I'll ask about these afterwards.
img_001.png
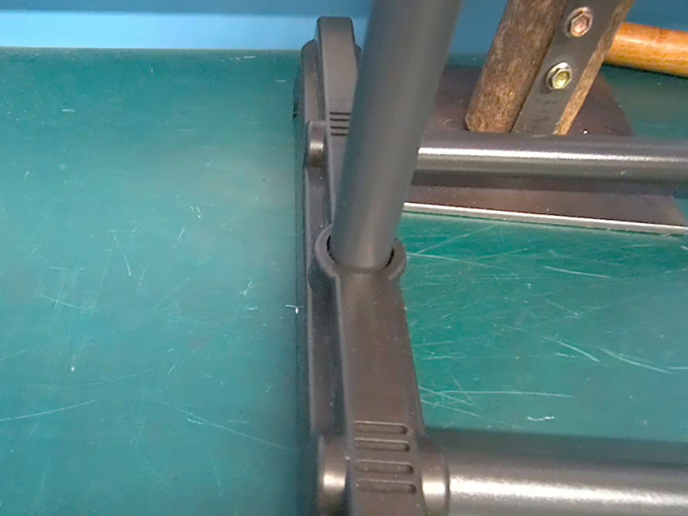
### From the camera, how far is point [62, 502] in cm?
14.1cm

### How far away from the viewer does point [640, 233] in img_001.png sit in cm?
27.4cm

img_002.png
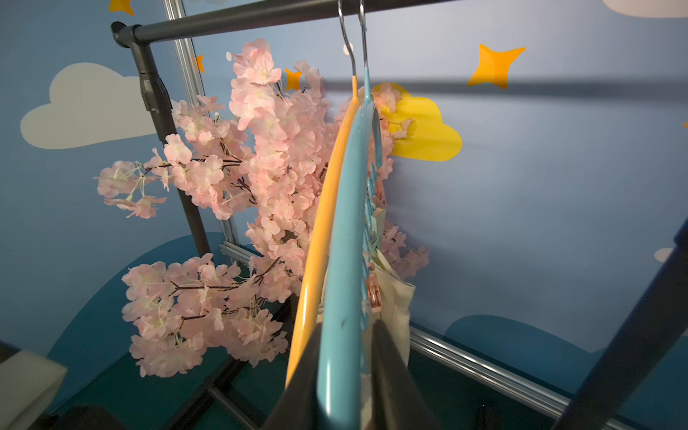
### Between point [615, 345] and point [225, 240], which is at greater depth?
point [225, 240]

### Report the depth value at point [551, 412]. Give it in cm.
47.8cm

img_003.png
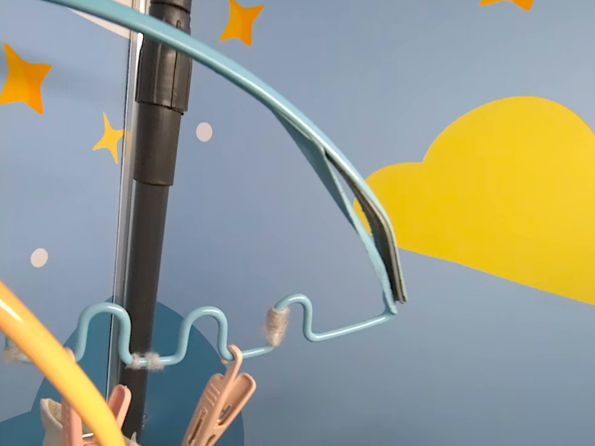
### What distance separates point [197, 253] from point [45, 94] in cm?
26.7cm

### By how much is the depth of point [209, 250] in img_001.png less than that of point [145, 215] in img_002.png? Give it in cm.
11.1cm

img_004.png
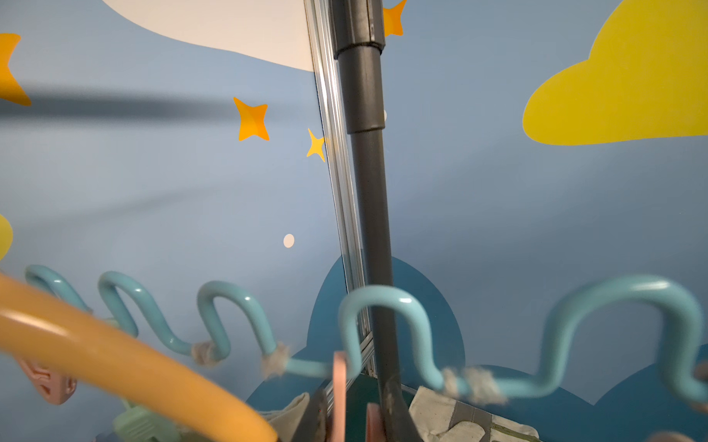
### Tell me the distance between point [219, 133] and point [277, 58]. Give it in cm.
16.1cm

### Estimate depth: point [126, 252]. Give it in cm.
26.8cm

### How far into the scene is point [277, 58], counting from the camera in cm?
42.9cm

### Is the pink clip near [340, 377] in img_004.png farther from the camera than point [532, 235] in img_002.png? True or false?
false

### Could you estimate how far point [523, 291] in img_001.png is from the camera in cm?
23.7cm

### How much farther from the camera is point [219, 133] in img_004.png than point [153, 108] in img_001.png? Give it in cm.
5.1cm

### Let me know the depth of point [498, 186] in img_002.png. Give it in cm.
41.9cm

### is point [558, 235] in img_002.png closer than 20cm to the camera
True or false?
false

